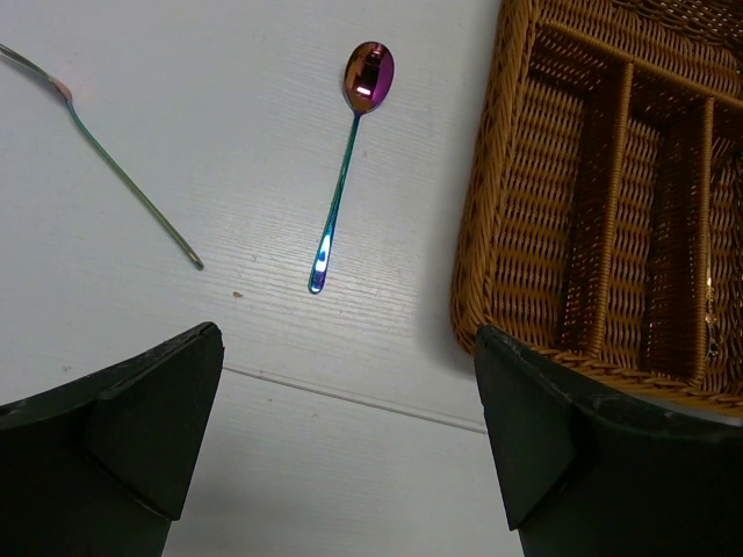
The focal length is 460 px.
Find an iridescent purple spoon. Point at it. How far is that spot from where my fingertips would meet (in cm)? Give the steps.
Where the fingertips would meet: at (346, 334), depth ≈ 14.9 cm
Iridescent purple spoon: at (369, 70), depth ≈ 36.8 cm
Forward = object depth − fingertip depth = 36.8 − 14.9 = 21.9 cm
Right of the fingertips ≈ 1.1 cm
Down from the fingertips ≈ -18.9 cm
Distance = √(forward² + right² + down²) = √(21.9² + 1.1² + (-18.9)²) = 28.9 cm
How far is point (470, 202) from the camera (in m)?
0.376
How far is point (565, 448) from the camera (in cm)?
8.1
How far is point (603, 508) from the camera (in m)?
0.069
